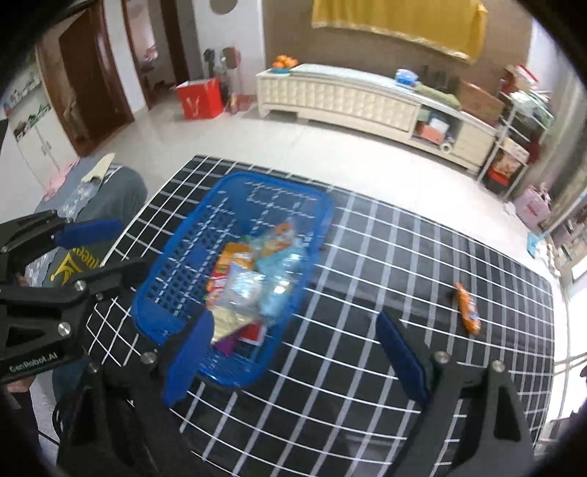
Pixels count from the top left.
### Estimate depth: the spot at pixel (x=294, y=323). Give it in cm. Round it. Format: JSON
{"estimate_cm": 32}

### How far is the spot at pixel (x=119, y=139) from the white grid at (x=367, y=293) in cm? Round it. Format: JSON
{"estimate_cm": 274}

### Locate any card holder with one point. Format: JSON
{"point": null}

